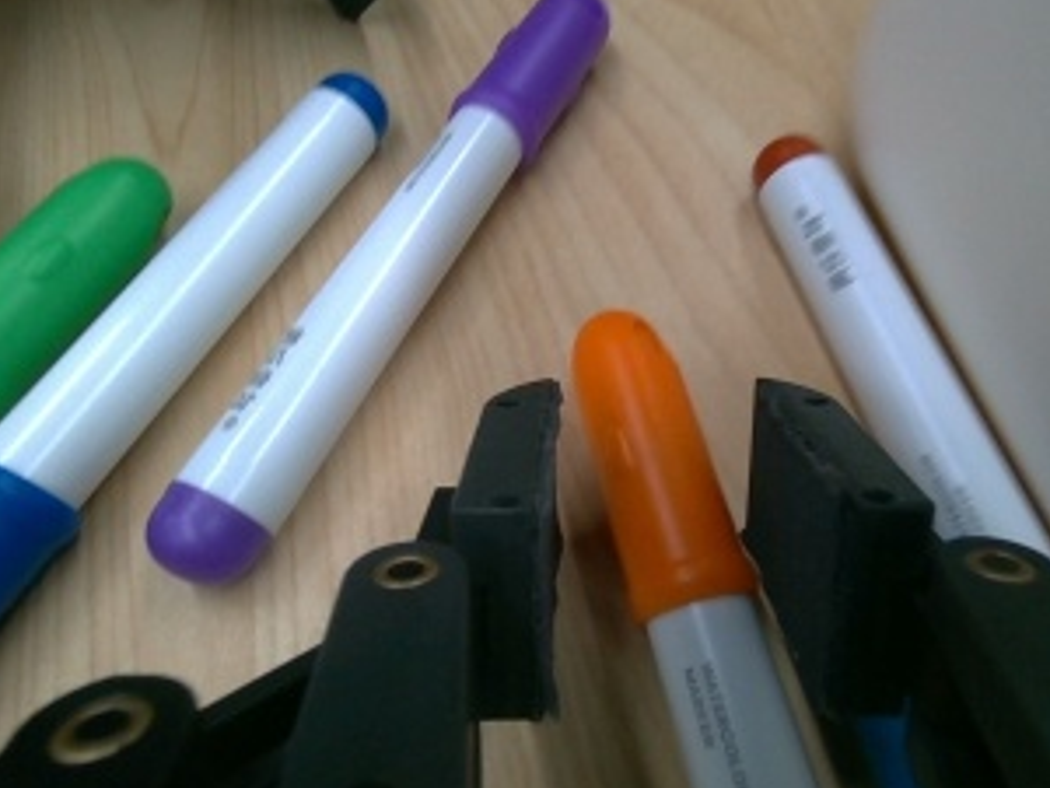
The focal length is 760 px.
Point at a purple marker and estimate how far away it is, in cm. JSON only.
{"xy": [232, 495], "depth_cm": 9.8}
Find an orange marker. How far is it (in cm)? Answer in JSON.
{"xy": [687, 569], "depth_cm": 9.3}
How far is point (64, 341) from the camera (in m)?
0.113
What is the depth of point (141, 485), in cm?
11.3
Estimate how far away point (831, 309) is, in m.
0.126
